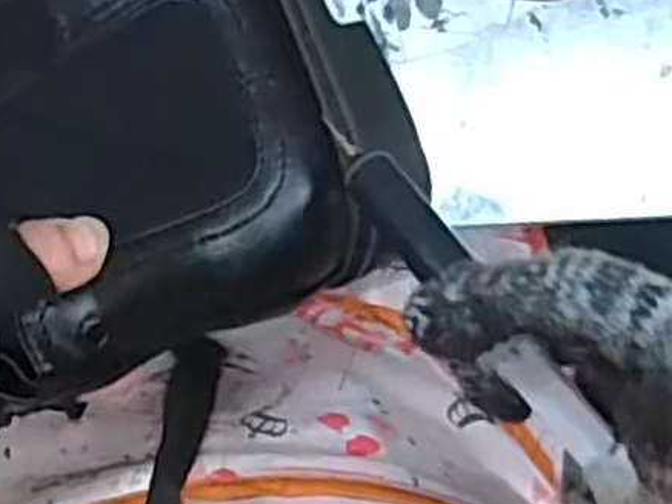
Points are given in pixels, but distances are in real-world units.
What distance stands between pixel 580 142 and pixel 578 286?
0.749ft

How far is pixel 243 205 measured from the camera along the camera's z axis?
12.97 inches

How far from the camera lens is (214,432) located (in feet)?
1.174

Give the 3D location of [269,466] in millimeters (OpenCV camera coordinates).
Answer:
(-22, 70, 343)

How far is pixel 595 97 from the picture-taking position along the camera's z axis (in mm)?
477

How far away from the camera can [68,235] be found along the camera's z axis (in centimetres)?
28.7

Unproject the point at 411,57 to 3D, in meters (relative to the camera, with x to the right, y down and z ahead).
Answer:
(0.033, -0.086, 0.458)

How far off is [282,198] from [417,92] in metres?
0.146

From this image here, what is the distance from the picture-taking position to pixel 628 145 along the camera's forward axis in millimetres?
481

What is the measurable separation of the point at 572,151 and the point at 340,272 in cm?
16.4

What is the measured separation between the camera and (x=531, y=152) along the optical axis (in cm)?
47.2

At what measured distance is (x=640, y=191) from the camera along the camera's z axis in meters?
0.480

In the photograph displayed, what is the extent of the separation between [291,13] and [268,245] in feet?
0.260

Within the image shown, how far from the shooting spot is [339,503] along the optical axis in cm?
33.6

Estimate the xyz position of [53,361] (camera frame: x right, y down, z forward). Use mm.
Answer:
(-80, 31, 293)

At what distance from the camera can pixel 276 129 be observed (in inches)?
13.26
